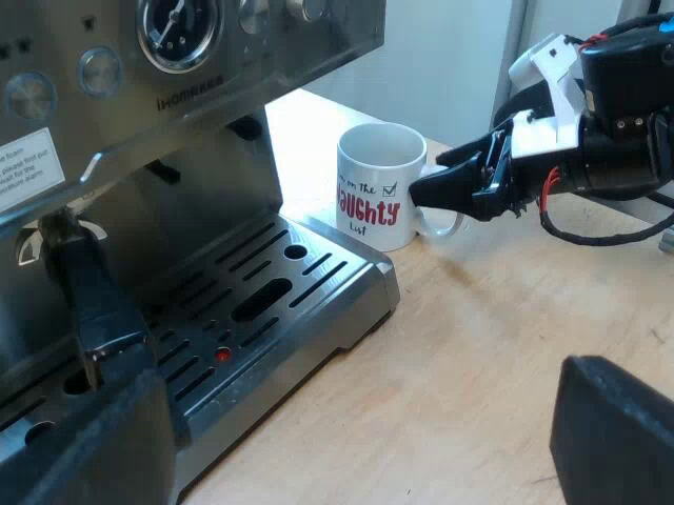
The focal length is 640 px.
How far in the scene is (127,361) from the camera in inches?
9.50

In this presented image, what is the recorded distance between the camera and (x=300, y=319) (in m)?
0.454

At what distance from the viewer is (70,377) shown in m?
0.411

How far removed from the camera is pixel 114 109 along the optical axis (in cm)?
26.1

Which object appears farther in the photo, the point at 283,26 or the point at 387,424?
the point at 387,424

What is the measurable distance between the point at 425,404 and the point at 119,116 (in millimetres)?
302

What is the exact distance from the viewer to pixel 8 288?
14.98 inches

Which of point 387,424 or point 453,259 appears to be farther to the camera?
point 453,259

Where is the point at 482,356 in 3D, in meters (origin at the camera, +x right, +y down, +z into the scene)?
(0.109, 0.069, 0.505)

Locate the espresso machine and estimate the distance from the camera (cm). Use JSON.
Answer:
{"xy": [158, 95], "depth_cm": 27.5}

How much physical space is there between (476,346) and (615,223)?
23.4 cm

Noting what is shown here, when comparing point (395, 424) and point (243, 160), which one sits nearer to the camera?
point (395, 424)

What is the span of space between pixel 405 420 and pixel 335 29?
0.266m

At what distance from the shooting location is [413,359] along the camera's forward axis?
50.1cm

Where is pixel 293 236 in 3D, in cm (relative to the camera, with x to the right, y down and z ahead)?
(-4.3, -2.7, 52.4)

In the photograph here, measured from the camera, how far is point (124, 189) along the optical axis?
0.417m

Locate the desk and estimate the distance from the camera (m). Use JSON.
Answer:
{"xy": [495, 347], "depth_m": 0.512}

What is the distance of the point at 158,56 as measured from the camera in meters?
0.268

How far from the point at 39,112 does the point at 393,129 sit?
1.314 feet

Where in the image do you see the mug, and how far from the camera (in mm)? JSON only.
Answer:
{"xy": [381, 184], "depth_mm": 548}
